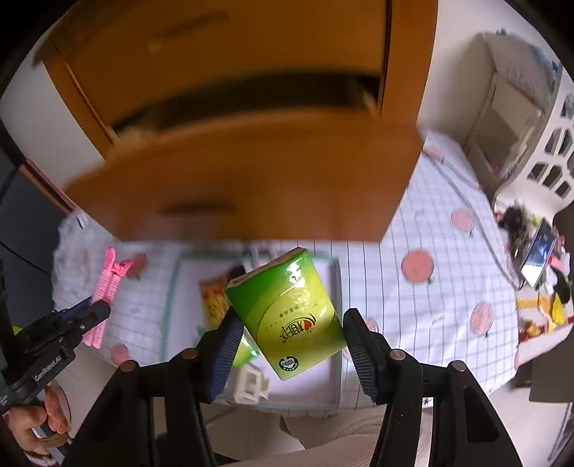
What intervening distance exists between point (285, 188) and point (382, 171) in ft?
0.25

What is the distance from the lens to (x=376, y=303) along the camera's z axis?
32.9 cm

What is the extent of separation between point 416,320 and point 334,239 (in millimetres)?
215

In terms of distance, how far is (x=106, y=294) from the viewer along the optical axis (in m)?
0.15

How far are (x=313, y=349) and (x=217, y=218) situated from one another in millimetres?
160

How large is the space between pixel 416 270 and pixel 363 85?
12.01 inches

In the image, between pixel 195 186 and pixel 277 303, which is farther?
pixel 195 186

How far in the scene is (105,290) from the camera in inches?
5.92

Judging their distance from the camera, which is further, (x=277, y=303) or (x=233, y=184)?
(x=233, y=184)

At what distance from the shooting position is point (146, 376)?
0.198 feet

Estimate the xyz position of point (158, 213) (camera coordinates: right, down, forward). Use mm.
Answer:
(-143, -42, 205)

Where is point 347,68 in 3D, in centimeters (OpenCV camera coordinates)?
(5.6, -18.1, 15.5)

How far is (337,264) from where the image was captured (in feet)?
1.14

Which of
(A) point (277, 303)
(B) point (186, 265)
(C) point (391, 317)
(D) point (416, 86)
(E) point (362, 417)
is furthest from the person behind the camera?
(B) point (186, 265)

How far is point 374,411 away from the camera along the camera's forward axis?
239mm

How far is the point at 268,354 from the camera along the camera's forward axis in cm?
10.3

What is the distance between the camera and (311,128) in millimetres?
117
